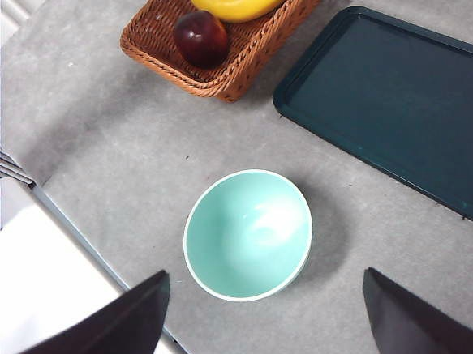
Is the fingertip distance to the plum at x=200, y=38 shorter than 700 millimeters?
Yes
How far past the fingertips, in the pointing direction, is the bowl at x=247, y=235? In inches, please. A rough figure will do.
About 9 inches.
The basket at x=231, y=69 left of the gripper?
Yes
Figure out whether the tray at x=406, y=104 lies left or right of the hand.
Going by the photo, right.
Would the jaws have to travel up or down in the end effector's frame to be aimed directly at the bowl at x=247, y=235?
In the gripper's frame, pointing straight at the bowl at x=247, y=235 requires the gripper to move down.
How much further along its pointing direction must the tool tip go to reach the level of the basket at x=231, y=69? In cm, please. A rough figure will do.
Around 31 centimeters to go.
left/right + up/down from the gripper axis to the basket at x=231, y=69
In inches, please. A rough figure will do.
Go 1 inch to the left and 2 inches up.
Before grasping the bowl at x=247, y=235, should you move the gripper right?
No
